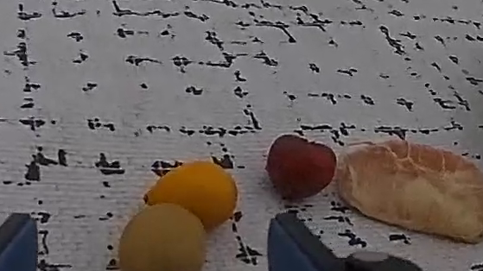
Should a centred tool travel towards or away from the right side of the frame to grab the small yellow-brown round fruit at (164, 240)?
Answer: Away from
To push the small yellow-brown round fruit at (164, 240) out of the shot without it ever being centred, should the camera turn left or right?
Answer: Right
